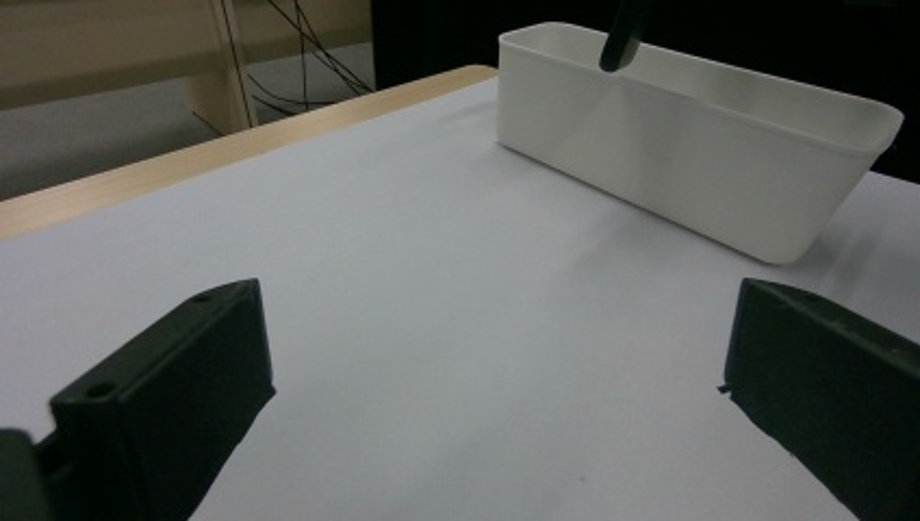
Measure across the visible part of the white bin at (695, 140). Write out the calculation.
Real size ≈ 26.6 cm
Edge pixels: (499, 40), (848, 194)
Size in the image = sqrt((848 - 499)^2 + (194 - 40)^2) = 381 px
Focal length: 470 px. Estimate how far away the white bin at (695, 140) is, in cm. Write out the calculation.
Distance from the camera = focal length * real size / size in the image = 470 * 26.6 / 381 = 32.8 cm
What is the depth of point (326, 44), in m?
1.64
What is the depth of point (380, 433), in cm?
21.6
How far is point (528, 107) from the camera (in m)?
0.40
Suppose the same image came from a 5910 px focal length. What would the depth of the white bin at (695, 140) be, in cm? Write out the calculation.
Distance from the camera = focal length * real size / size in the image = 5910 * 26.6 / 381 = 412.6 cm
